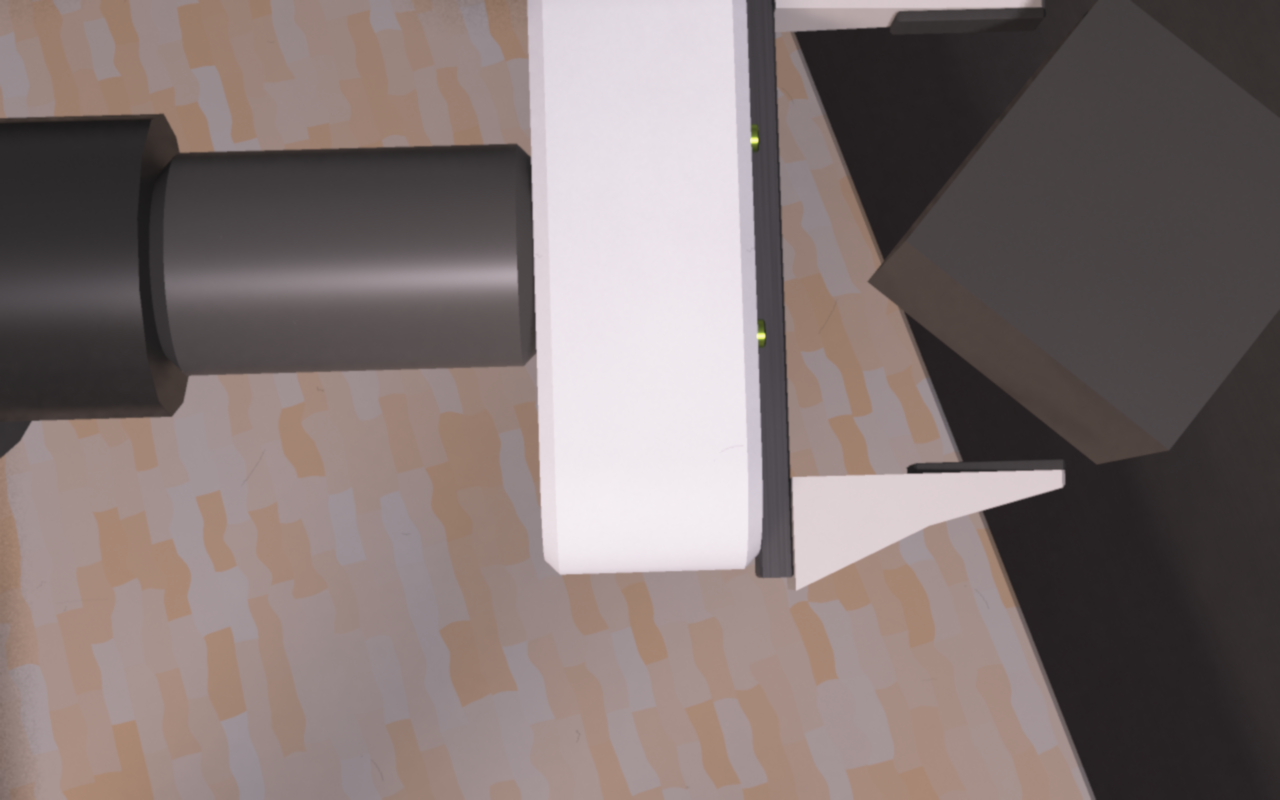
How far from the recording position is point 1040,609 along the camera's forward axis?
105.4 centimetres

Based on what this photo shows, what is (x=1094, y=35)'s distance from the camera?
1.271 feet

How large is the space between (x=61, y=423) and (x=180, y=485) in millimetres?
50

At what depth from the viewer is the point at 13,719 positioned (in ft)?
2.473

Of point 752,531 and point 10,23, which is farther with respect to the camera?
point 10,23

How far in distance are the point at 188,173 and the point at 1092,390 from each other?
0.160m

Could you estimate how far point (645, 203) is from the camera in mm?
389

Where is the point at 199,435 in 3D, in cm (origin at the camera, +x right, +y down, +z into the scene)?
(-15.4, 1.2, 79.9)

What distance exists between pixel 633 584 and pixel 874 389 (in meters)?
0.113

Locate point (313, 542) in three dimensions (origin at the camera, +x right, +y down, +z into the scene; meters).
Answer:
(-0.112, 0.049, 0.782)

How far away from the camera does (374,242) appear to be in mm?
391

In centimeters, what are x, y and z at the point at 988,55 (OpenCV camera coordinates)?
(14.0, -13.9, 92.1)

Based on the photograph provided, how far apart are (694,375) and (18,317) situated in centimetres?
11.4

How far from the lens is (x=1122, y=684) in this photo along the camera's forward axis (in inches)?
37.92

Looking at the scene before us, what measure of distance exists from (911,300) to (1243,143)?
0.069 m

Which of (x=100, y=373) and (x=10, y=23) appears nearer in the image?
(x=100, y=373)

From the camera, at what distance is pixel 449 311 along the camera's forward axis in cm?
39.4

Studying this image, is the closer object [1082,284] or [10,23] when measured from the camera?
[1082,284]

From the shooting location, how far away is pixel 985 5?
410 mm

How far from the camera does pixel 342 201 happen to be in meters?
0.393

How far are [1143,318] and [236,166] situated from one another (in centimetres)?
15.8
